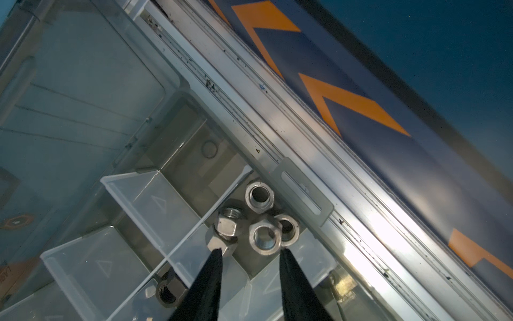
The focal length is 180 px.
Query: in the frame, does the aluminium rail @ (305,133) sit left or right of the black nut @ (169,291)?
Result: right
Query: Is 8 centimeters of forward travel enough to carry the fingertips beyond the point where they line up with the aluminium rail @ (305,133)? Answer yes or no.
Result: no
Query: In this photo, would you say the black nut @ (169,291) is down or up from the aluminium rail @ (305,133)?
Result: down
